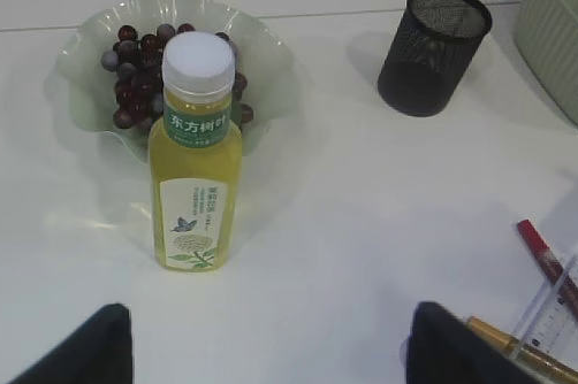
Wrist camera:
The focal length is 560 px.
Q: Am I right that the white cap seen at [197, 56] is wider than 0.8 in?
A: Yep
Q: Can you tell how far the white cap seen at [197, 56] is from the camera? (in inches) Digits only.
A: 12.3
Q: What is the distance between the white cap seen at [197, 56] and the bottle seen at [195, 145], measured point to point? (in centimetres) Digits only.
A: 5.7
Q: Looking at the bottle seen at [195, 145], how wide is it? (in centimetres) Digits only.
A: 5.9
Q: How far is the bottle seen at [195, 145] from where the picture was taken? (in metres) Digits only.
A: 0.346
